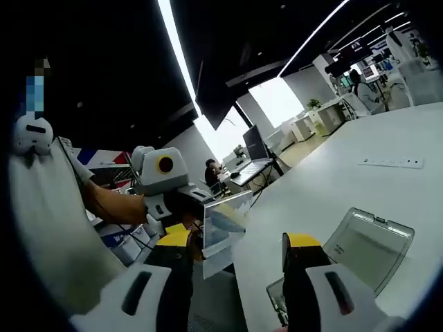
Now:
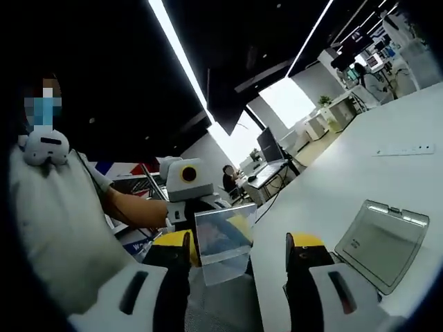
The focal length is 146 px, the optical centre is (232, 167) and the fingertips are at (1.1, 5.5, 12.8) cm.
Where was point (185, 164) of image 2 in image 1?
[161, 154]
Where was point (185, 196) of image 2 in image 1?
[162, 188]
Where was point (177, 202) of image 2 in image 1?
[154, 195]
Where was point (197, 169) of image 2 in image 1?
[174, 160]
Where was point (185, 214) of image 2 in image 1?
[167, 207]
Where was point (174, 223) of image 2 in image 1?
[159, 218]
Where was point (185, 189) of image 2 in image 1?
[161, 181]
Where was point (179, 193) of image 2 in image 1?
[156, 185]
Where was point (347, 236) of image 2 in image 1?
[330, 242]
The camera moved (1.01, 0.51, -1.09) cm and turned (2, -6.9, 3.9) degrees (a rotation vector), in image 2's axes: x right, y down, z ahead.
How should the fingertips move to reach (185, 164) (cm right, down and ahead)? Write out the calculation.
Same point in image 1: (161, 154)
Lens distortion: small
With the camera's turn undone = (161, 154) rotated by (-2, 6.9, -3.9) degrees = (181, 164)
Disparity in x = 181 − 185 = -4 px, too small to triangulate
Estimated depth ≈ 21.4 cm
Right of the camera ≈ -7.2 cm
Down from the camera ≈ -0.5 cm
From the fingertips = (right, down, depth) − fingertips = (-7.2, -0.5, 21.4) − (1.1, 5.5, 12.8) = (-8.3, -6.0, 8.6) cm
Is that point where the fingertips would close? no
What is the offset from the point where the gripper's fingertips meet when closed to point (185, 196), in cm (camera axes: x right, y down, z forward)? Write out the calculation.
Same point in image 1: (162, 188)
Lens distortion: small
With the camera's turn undone = (162, 188) rotated by (-2, 6.9, -3.9) degrees = (184, 196)
Disparity in x = 184 − 185 = -1 px, too small to triangulate
Estimated depth ≈ 21.8 cm
Right of the camera ≈ -7.4 cm
Down from the camera ≈ 4.5 cm
From the fingertips = (right, down, depth) − fingertips = (-7.4, 4.5, 21.8) − (1.1, 5.5, 12.8) = (-8.5, -1.0, 9.0) cm
Is that point where the fingertips would close? no
